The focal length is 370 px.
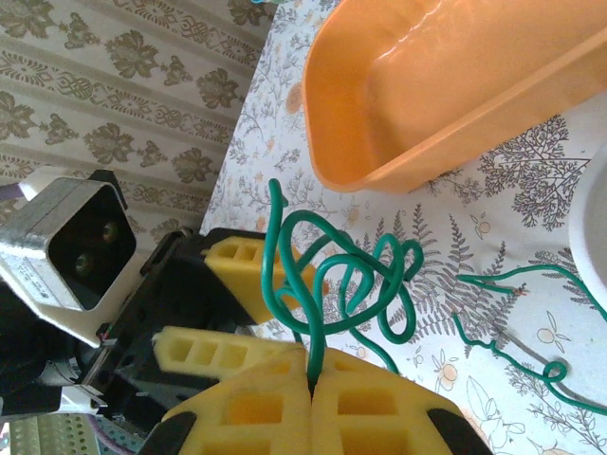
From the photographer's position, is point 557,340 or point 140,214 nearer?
point 557,340

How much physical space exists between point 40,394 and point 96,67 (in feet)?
1.559

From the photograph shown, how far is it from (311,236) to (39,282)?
0.270 metres

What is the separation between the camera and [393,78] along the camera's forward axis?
0.324 m

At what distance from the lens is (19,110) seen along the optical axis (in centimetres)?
50.9

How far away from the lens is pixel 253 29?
1.996 ft

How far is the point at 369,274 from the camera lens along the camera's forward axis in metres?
0.111

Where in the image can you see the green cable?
[351,275]

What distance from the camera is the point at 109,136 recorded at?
576mm

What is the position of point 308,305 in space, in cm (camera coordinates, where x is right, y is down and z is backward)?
(0.1, 1.7, -8.1)

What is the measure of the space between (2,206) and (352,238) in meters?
0.541

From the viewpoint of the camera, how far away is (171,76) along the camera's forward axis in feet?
1.905

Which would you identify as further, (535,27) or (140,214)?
(140,214)

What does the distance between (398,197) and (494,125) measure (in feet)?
0.363

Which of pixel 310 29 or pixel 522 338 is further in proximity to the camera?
pixel 310 29

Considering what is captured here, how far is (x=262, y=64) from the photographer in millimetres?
541

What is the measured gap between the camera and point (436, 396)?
0.067m

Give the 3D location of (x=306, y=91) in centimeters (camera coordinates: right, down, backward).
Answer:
(0.0, -11.6, -31.6)
